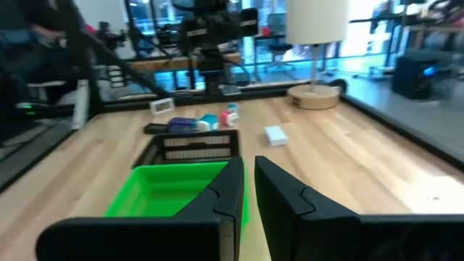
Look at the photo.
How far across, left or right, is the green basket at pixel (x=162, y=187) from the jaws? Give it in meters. Left 0.108m
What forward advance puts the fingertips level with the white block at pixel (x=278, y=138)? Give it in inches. ~13.3in
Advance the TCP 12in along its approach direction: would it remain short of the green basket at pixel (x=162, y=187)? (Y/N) N
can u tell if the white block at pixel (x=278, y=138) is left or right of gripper Right
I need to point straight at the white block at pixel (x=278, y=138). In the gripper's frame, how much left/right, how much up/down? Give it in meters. Right 0.083m, then down 0.126m
